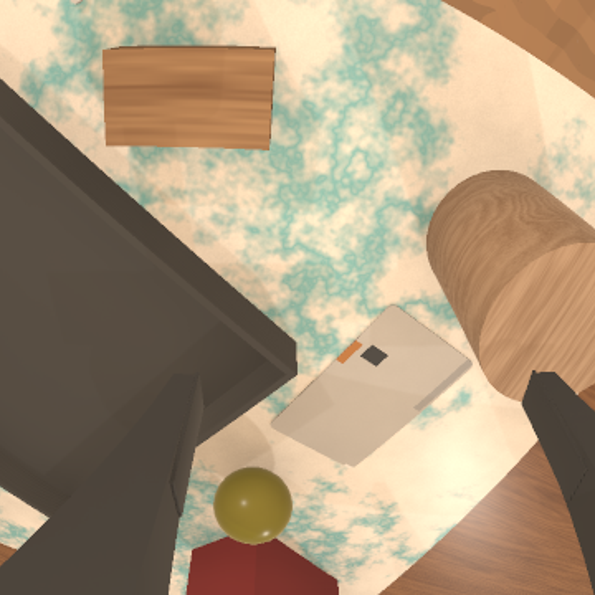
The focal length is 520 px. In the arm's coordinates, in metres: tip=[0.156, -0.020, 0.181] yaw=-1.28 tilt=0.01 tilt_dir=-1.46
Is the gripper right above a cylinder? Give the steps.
Cylinder: at (533, 283)
Where the gripper would land: (341, 247)
Gap right in the picture ~ 0.045 m
Gap up in the picture ~ 0.021 m, ignoring height (the point only appears below the landing spot because of the viewpoint)
Picture right, in the arm's axes = (cos(yaw), sin(yaw)) = (cos(-1.28), sin(-1.28)) = (0.287, -0.958)
Picture up, in the arm's axes = (-sin(yaw), cos(yaw)) = (0.958, 0.287)
Move = gap right * picture right + gap up * picture up = 0.045 * (0.287, -0.958) + 0.021 * (0.958, 0.287) = (0.033, -0.037) m
New position = tip + move = (0.156, -0.020) + (0.033, -0.037) = (0.189, -0.057) m
Length of the move = sqrt(0.033**2 + (-0.037)**2) = 0.050 m
Lined up (within 0.02 m)? 0.050 >= 0.02, so no
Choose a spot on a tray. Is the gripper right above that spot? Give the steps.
Tray: at (9, 276)
Where the gripper would land: (341, 247)
Gap right in the picture ~ -0.139 m
Gap up in the picture ~ -0.011 m
Picture right, in the arm's axes = (cos(yaw), sin(yaw)) = (cos(-1.28), sin(-1.28)) = (0.287, -0.958)
Picture up, in the arm's axes = (-sin(yaw), cos(yaw)) = (0.958, 0.287)
Move = gap right * picture right + gap up * picture up = -0.139 * (0.287, -0.958) + (-0.011) * (0.958, 0.287) = (-0.050, 0.130) m
New position = tip + move = (0.156, -0.020) + (-0.050, 0.130) = (0.106, 0.110) m
Length of the move = sqrt((-0.050)**2 + 0.130**2) = 0.139 m
Lined up (within 0.02 m)? 0.139 >= 0.02, so no
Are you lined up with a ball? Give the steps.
Ball: at (253, 504)
Where the gripper would land: (341, 247)
Gap right in the picture ~ -0.036 m
Gap up in the picture ~ -0.116 m
Picture right, in the arm's axes = (cos(yaw), sin(yaw)) = (cos(-1.28), sin(-1.28)) = (0.287, -0.958)
Picture up, in the arm's axes = (-sin(yaw), cos(yaw)) = (0.958, 0.287)
Move = gap right * picture right + gap up * picture up = -0.036 * (0.287, -0.958) + (-0.116) * (0.958, 0.287) = (-0.121, 0.001) m
New position = tip + move = (0.156, -0.020) + (-0.121, 0.001) = (0.035, -0.019) m
Length of the move = sqrt((-0.121)**2 + 0.001**2) = 0.121 m
Lined up (within 0.02 m)? 0.121 >= 0.02, so no
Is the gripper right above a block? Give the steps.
Block: at (189, 96)
Where the gripper would land: (341, 247)
Gap right in the picture ~ -0.051 m
Gap up in the picture ~ 0.060 m
Picture right, in the arm's axes = (cos(yaw), sin(yaw)) = (cos(-1.28), sin(-1.28)) = (0.287, -0.958)
Picture up, in the arm's axes = (-sin(yaw), cos(yaw)) = (0.958, 0.287)
Move = gap right * picture right + gap up * picture up = -0.051 * (0.287, -0.958) + 0.060 * (0.958, 0.287) = (0.043, 0.066) m
New position = tip + move = (0.156, -0.020) + (0.043, 0.066) = (0.199, 0.046) m
Length of the move = sqrt(0.043**2 + 0.066**2) = 0.079 m
Lined up (within 0.02 m)? 0.079 >= 0.02, so no
